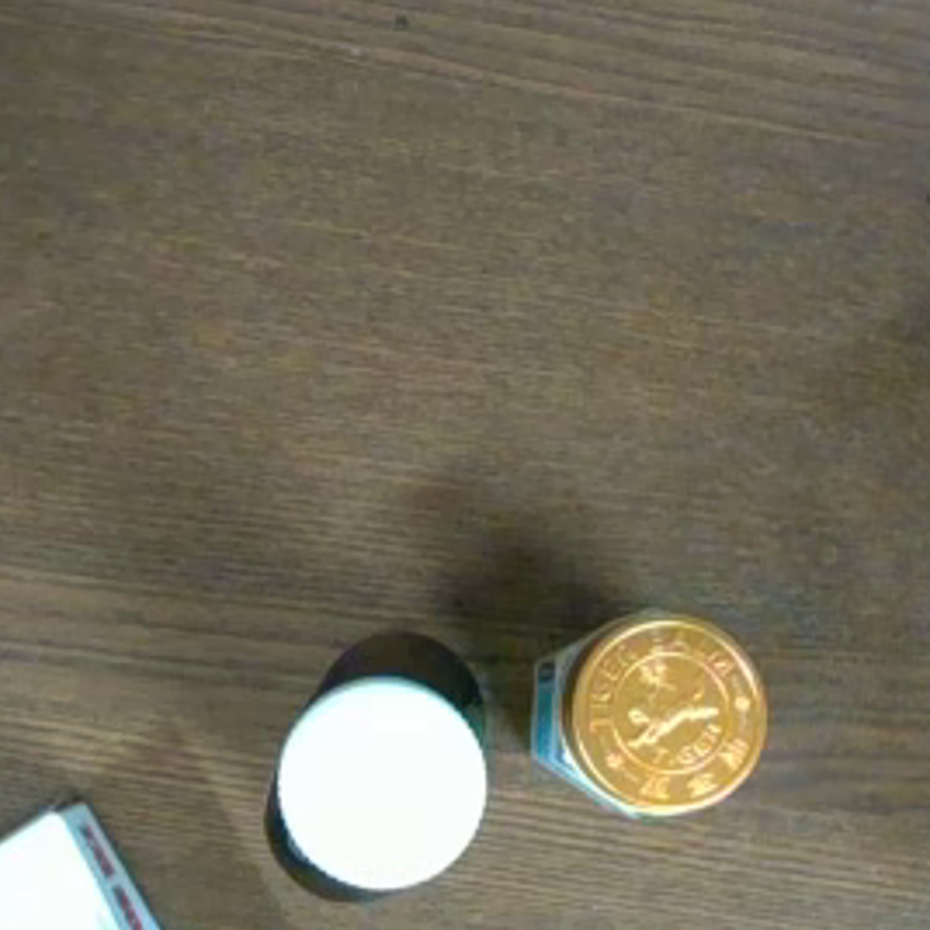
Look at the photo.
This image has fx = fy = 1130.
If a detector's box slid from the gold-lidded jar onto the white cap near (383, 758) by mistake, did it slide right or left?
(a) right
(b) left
(b) left
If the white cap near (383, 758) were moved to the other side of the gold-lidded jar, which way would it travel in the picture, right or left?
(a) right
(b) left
(a) right
